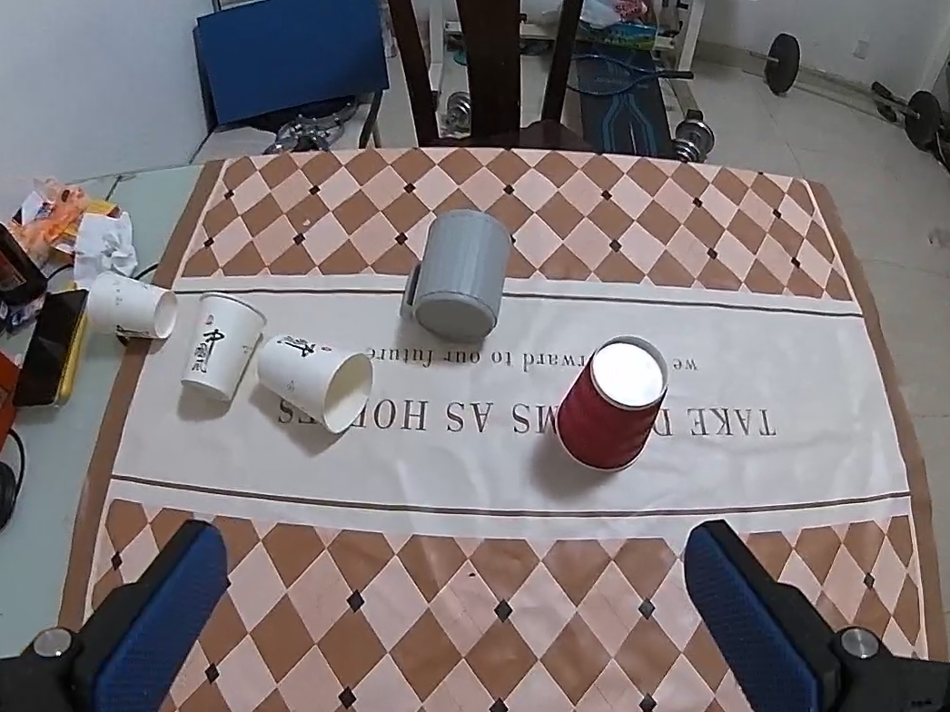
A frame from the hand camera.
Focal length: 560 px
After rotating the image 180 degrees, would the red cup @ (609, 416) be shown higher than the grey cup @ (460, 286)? Yes
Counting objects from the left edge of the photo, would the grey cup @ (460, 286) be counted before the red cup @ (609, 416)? Yes
